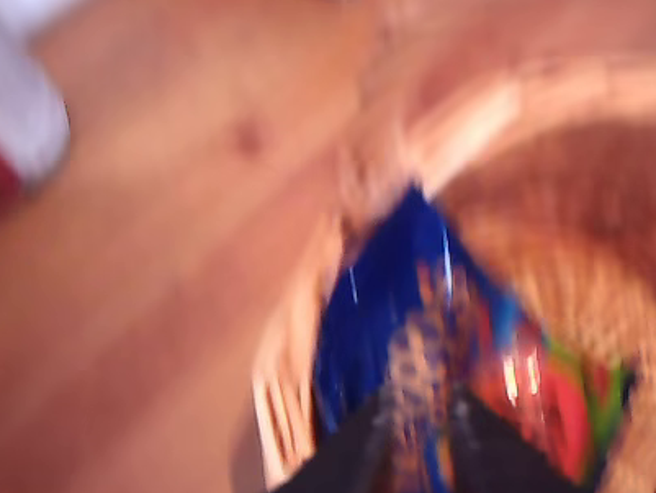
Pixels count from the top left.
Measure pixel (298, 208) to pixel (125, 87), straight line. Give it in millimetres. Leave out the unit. 125
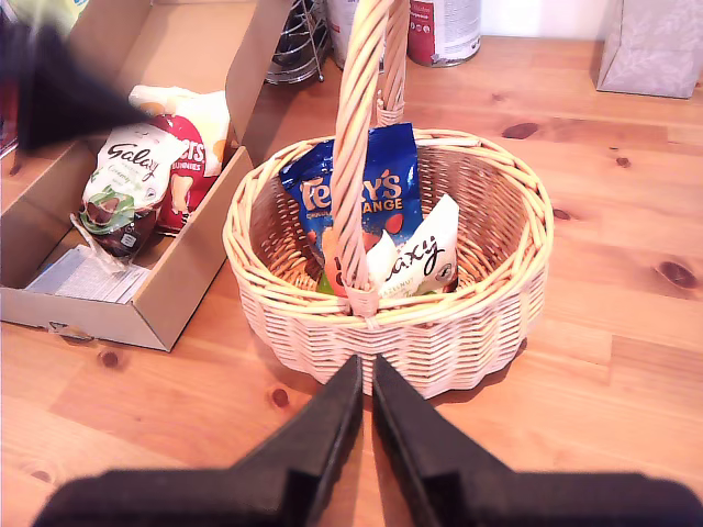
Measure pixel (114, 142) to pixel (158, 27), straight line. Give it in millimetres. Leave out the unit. 200
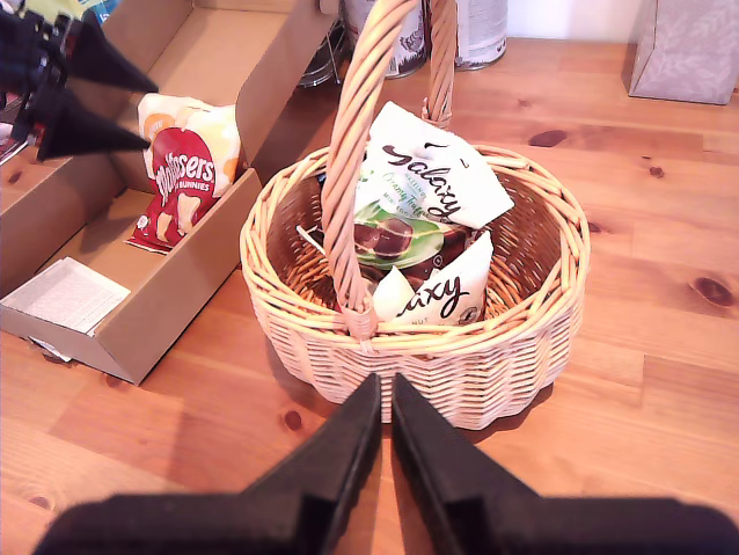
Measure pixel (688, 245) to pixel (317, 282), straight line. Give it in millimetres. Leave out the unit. 306
